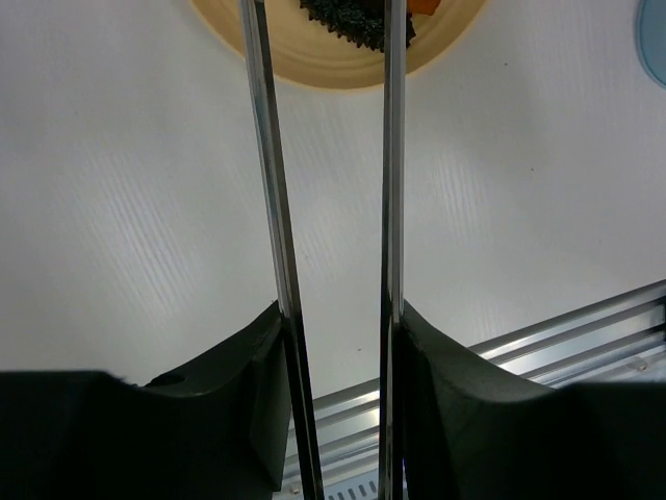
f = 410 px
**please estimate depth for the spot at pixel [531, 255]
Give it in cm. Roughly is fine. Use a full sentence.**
The spot at pixel [531, 255] lies at roughly 33 centimetres from the camera.

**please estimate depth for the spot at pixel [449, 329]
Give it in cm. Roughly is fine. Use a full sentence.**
The spot at pixel [449, 329] lies at roughly 35 centimetres from the camera.

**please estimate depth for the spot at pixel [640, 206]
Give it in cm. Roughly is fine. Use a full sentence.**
The spot at pixel [640, 206] lies at roughly 33 centimetres from the camera.

